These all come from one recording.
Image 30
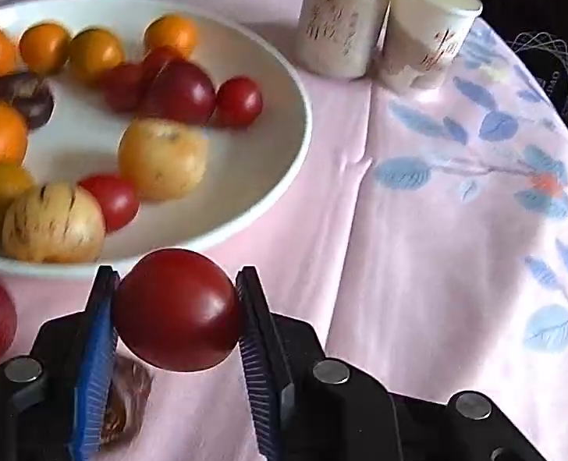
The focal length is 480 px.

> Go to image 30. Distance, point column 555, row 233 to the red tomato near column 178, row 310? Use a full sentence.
A straight line from point column 555, row 233 to the red tomato near column 178, row 310 would be 257 mm long.
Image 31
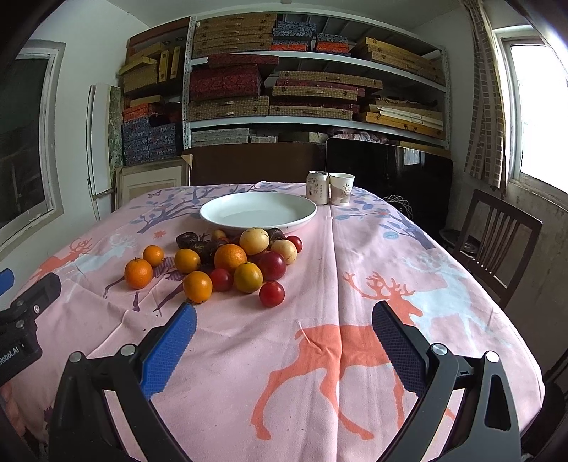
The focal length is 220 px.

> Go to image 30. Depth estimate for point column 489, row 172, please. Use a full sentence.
The distance between the lens and point column 489, row 172 is 305 mm.
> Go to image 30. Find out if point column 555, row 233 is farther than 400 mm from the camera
no
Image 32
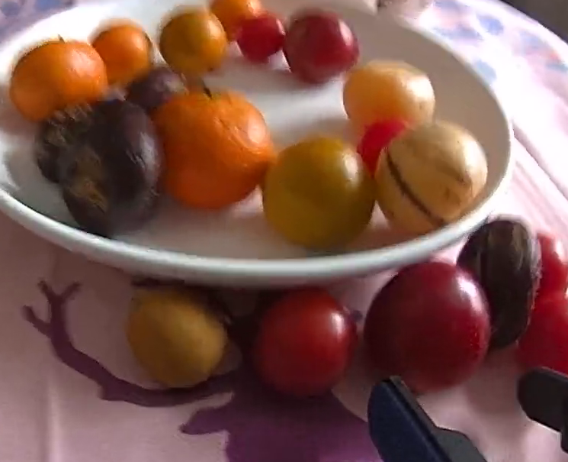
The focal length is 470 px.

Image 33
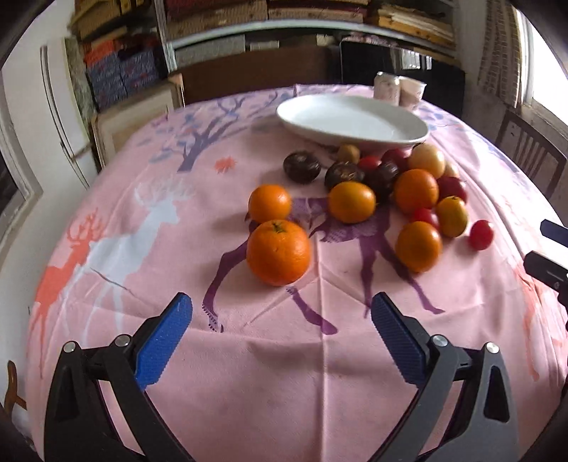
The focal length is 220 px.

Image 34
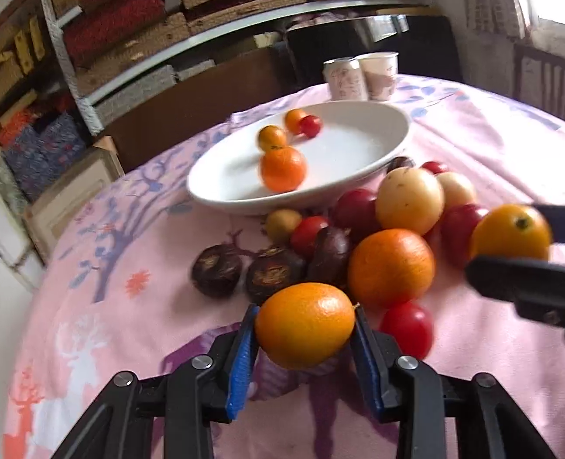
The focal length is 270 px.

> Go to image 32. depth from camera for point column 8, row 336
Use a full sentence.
The image puts point column 8, row 336 at a depth of 130 mm.
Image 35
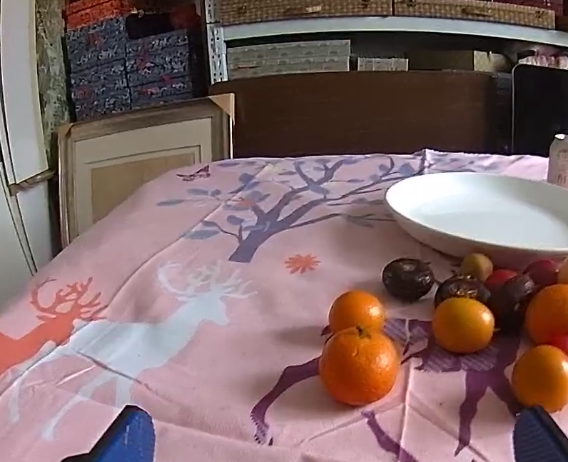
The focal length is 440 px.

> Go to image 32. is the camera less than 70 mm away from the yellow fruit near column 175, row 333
no
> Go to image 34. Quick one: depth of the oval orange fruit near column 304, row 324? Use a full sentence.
The oval orange fruit near column 304, row 324 appears at a camera distance of 91 mm.
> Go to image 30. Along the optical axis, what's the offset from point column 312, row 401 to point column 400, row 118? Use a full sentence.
Compared with point column 312, row 401, point column 400, row 118 is farther from the lens by 252 mm.
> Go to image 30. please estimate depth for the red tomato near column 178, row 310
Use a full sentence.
The red tomato near column 178, row 310 is at a depth of 106 mm.
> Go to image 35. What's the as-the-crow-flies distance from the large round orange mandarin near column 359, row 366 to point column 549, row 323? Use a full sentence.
A straight line from the large round orange mandarin near column 359, row 366 to point column 549, row 323 would be 131 mm long.
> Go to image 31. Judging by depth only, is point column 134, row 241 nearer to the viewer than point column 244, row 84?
yes
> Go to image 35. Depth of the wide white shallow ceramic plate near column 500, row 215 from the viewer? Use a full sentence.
Along the camera's viewing axis, the wide white shallow ceramic plate near column 500, row 215 is 471 mm out.
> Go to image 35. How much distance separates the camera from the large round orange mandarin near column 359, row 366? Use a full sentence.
From where the picture was taken, the large round orange mandarin near column 359, row 366 is about 220 mm away.
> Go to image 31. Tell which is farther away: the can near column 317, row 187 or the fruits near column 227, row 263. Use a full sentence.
Out of the can near column 317, row 187 and the fruits near column 227, row 263, the one further from the camera is the can.
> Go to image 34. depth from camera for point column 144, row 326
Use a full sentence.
The distance between the camera and point column 144, row 326 comes out to 187 mm.
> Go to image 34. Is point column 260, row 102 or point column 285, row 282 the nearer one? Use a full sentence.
Of point column 285, row 282 and point column 260, row 102, the one nearer the lens is point column 285, row 282.
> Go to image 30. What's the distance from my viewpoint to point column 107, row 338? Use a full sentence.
The camera sees point column 107, row 338 at a depth of 101 mm.
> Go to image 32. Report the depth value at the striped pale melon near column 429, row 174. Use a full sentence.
Looking through the camera, the striped pale melon near column 429, row 174 is about 139 mm away.
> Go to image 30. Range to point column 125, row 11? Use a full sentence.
Looking through the camera, point column 125, row 11 is about 316 mm away.
